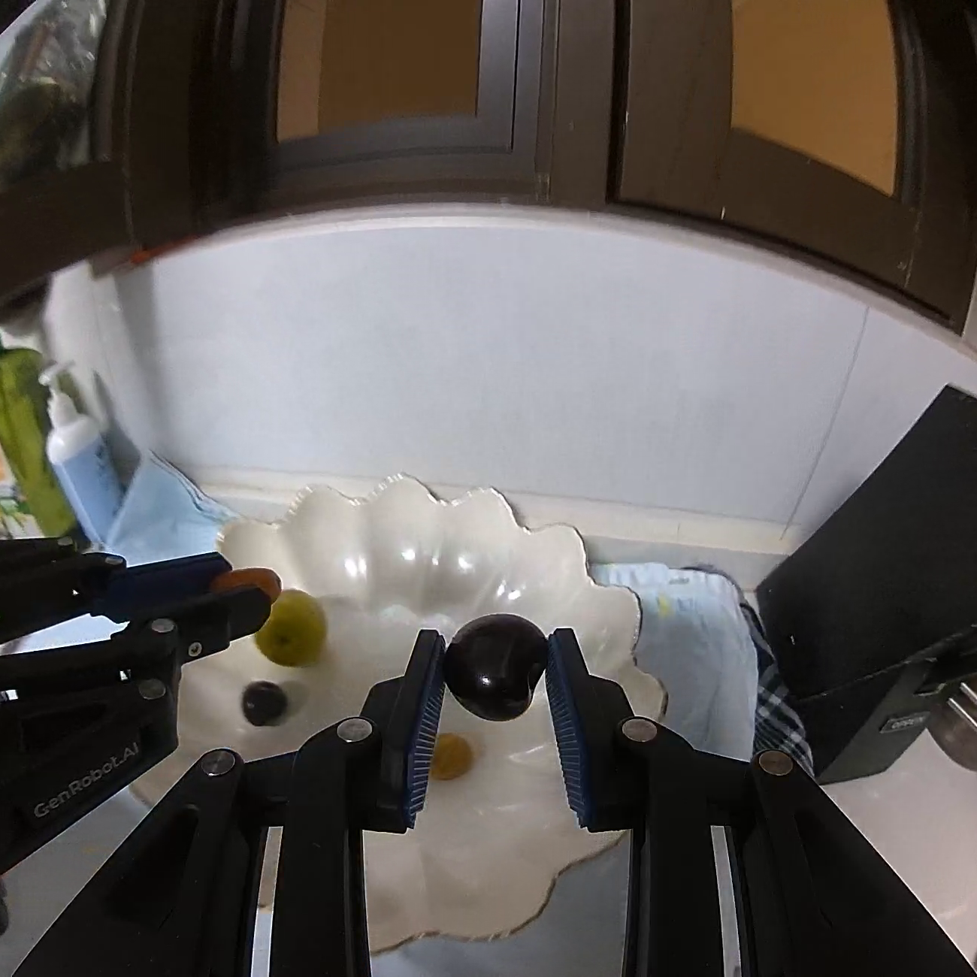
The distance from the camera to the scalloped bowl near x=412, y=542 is 31.4 cm.
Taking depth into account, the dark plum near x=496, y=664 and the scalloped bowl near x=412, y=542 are 21.2 cm apart.
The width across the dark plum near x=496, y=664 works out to 2.5 cm.
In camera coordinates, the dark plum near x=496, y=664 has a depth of 11.0 cm.
